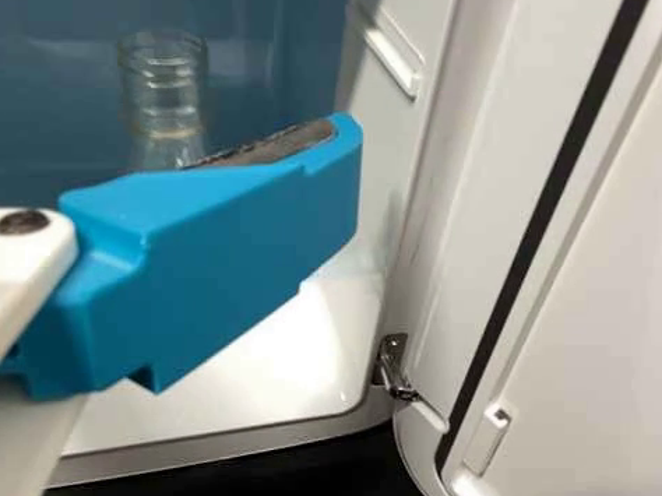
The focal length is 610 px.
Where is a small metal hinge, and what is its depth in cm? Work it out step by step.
Position in the image: (388, 369)
Opposite edges: (385, 335), (398, 398)
Size in pixels = √((398 − 385)² + (398 − 335)²) = 64 px
Real size ≈ 2.9 cm
Distance = focal length × real size ÷ size in pixels = 610 × 2.9 ÷ 64 = 27.6 cm
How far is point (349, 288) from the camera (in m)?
0.307
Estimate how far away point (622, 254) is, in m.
0.173
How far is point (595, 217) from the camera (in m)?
0.177
